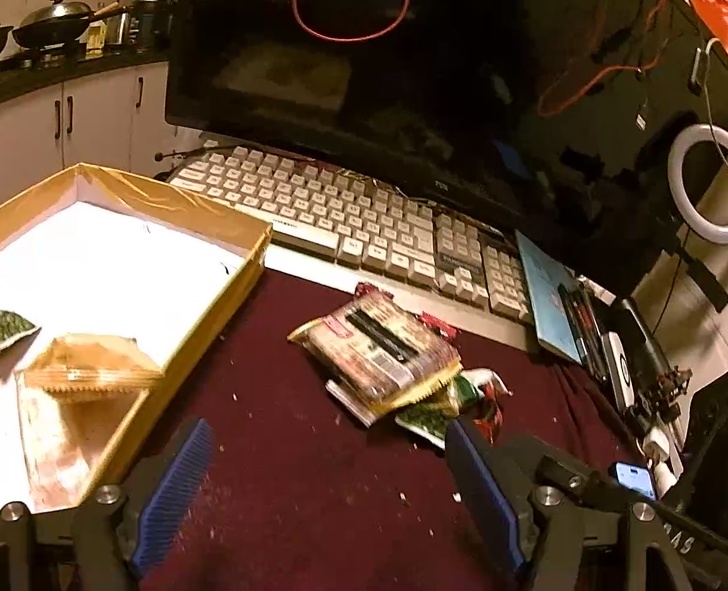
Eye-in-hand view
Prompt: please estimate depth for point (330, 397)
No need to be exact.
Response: I'd say 0.23 m.

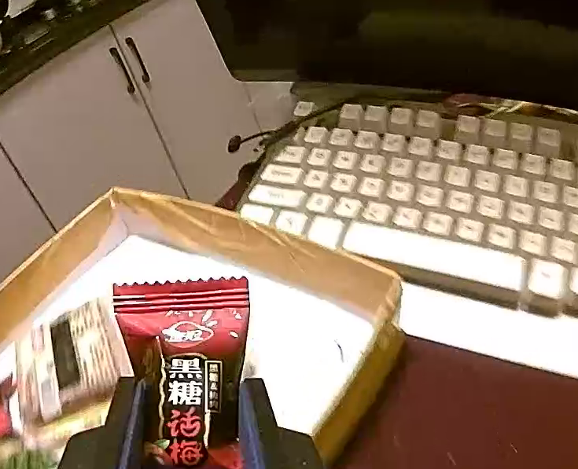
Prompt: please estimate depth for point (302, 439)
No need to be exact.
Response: I'd say 0.09 m.

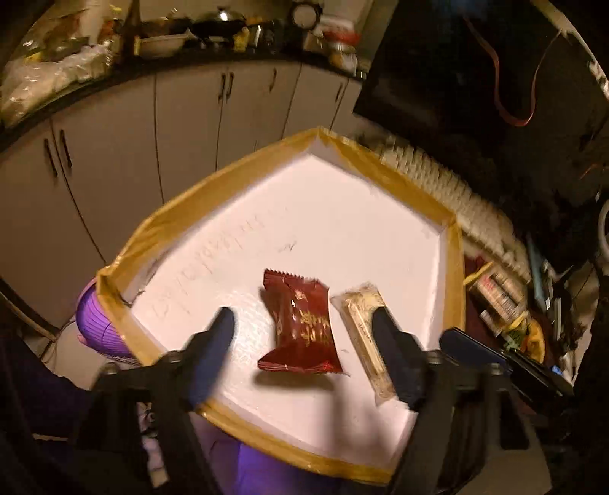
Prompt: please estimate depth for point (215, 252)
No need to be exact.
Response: I'd say 0.17 m.

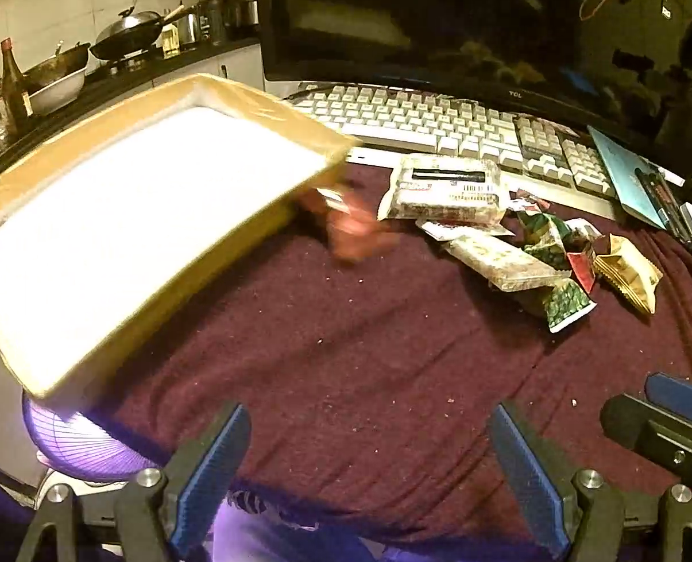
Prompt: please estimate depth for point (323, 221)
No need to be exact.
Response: I'd say 0.25 m.

